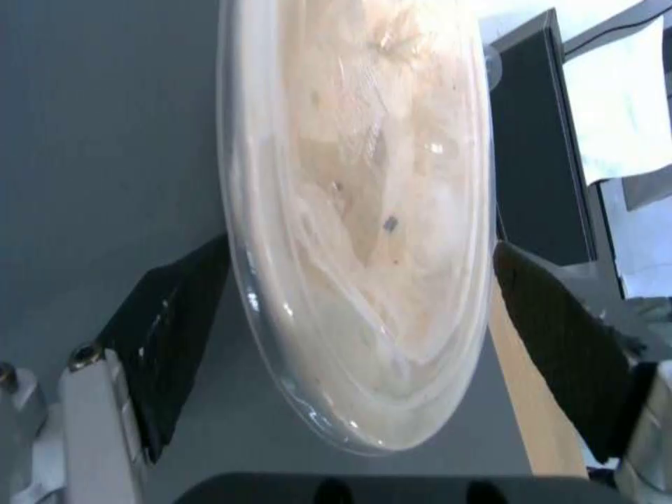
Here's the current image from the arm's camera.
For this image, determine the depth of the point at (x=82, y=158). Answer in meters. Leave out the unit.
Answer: 0.103
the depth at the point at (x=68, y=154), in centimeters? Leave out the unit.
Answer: 10.0
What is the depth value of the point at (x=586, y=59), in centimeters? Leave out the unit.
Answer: 34.9
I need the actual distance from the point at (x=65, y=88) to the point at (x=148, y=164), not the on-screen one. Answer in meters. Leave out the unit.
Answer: 0.027
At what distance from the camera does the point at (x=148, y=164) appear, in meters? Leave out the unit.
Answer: 0.116
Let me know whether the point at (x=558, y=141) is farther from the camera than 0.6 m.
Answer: no
